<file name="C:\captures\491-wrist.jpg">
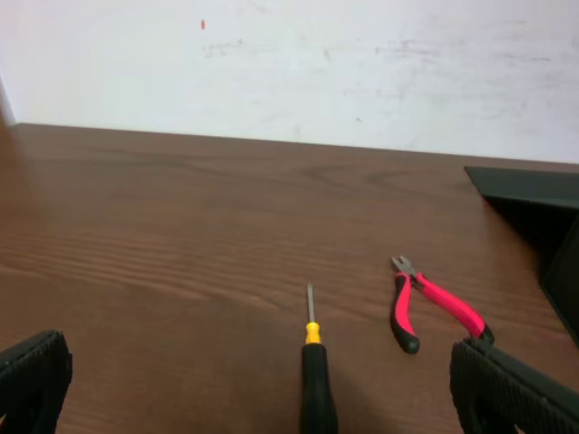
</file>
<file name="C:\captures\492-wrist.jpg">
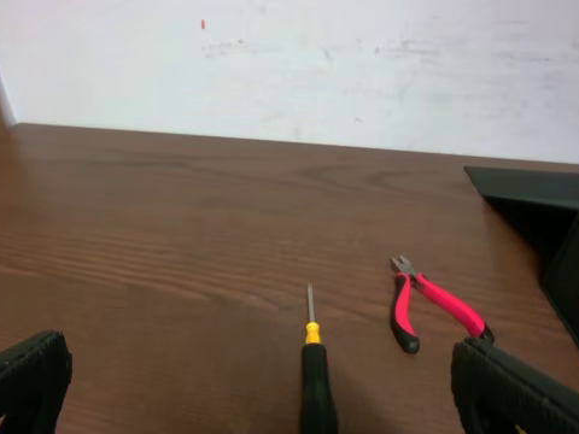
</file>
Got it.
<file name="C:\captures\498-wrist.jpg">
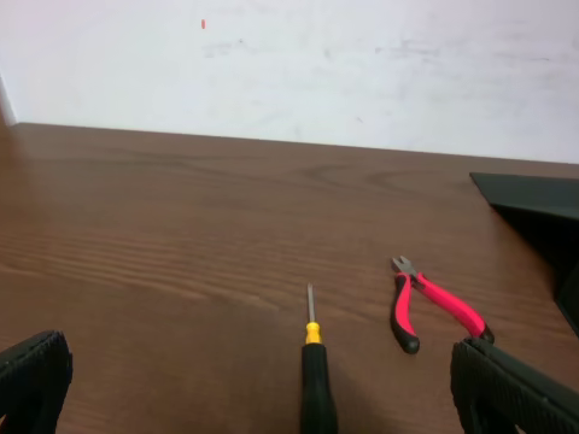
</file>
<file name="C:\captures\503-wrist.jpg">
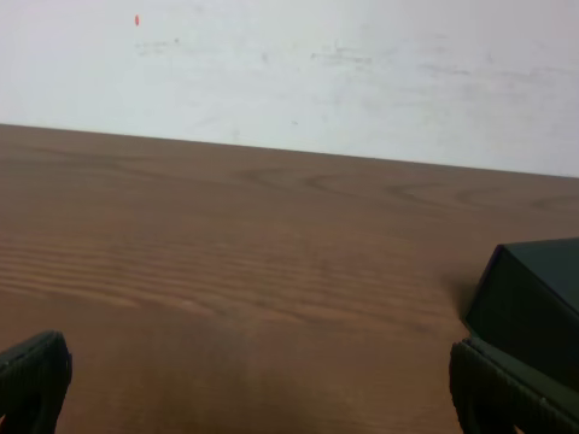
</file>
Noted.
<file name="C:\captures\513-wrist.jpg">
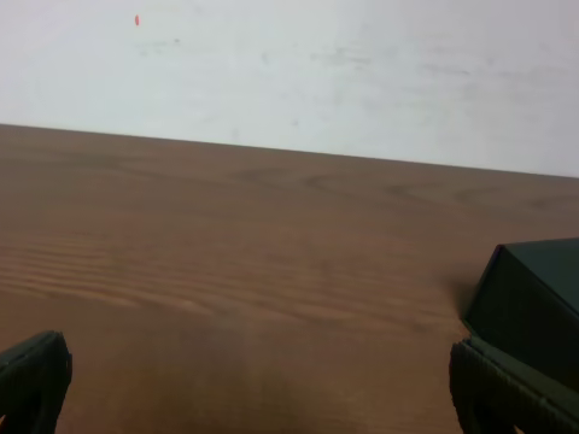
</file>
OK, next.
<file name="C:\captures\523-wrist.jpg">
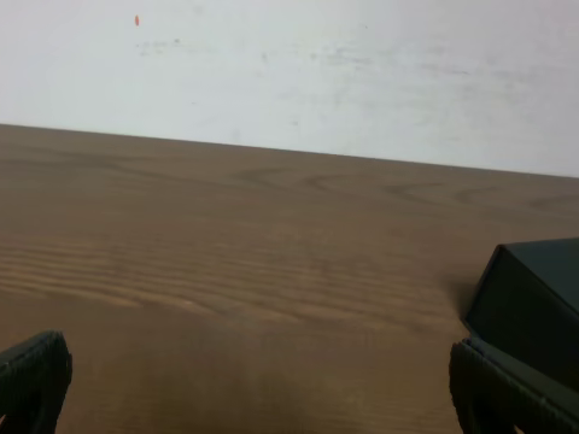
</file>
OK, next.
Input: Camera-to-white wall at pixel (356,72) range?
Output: About 555 millimeters
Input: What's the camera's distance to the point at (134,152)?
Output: About 556 millimeters
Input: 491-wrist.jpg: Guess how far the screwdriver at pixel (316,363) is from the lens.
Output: About 273 millimeters
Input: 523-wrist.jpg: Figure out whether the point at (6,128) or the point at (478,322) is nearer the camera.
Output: The point at (478,322)
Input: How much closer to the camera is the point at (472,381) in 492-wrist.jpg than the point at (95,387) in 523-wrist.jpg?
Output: 160 millimeters
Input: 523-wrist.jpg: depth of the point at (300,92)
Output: About 569 millimeters
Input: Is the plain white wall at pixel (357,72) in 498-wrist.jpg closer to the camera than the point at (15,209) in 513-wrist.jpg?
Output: No
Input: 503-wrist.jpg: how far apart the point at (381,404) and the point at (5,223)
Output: About 392 millimeters
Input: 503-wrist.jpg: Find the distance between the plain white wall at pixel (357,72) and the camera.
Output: About 555 millimeters
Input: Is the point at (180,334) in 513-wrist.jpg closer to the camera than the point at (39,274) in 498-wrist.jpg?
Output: Yes
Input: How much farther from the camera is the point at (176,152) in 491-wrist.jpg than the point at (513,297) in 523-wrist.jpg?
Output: 296 millimeters
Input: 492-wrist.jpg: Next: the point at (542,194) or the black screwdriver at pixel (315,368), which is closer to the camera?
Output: The black screwdriver at pixel (315,368)
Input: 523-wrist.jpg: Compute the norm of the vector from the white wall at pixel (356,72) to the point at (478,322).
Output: About 372 millimeters
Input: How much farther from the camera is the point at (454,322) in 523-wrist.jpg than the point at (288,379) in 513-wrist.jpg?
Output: 67 millimeters
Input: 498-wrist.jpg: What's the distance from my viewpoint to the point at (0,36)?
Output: About 603 millimeters
